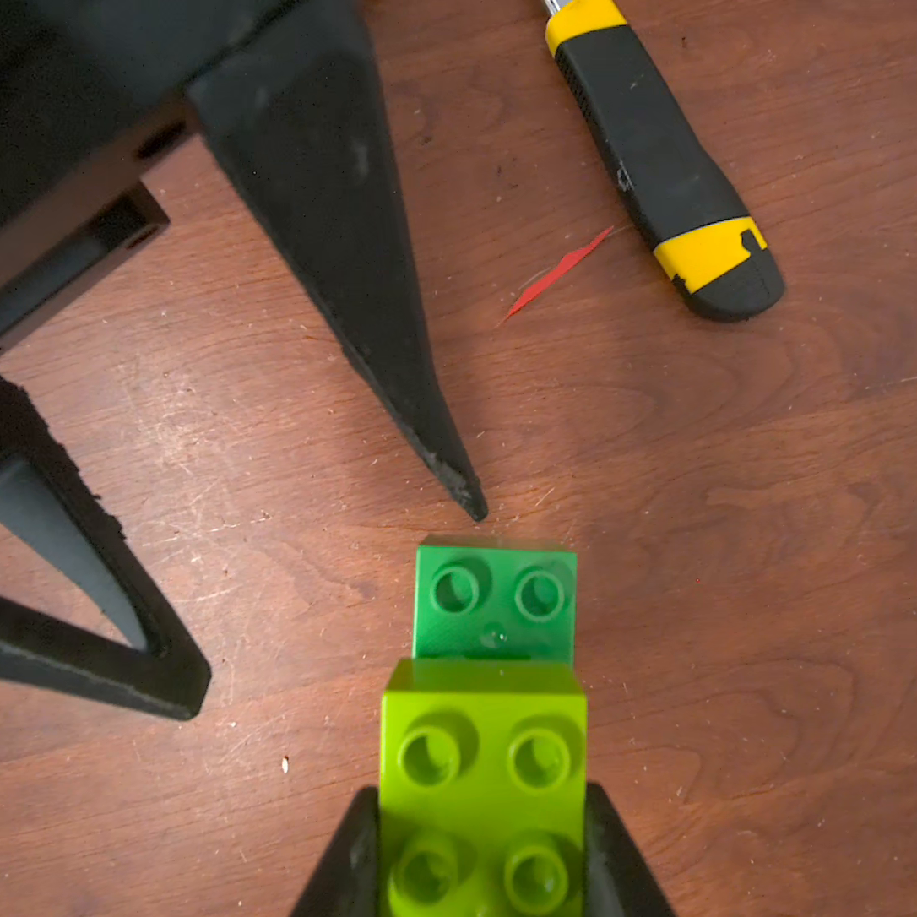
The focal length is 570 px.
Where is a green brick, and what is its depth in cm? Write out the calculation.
Position in the image: (496, 606)
Opposite edges: (415, 601), (575, 608)
Span in the image = √((575 − 415)² + (608 − 601)²) = 160 px
Actual span ≈ 3.2 cm
Distance from the camera = focal length × actual span ÷ span in the image = 570 × 3.2 ÷ 160 = 11.4 cm
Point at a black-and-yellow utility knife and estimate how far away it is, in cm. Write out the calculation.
Position in the image: (688, 208)
Opposite edges: (614, 180), (692, 131)
Span in the image = √((692 − 614)² + (180 − 131)²) = 92 px
Actual span ≈ 3.6 cm
Distance from the camera = focal length × actual span ÷ span in the image = 570 × 3.6 ÷ 92 = 22.3 cm
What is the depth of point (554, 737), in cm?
8.5
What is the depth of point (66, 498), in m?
0.124
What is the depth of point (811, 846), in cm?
24.9
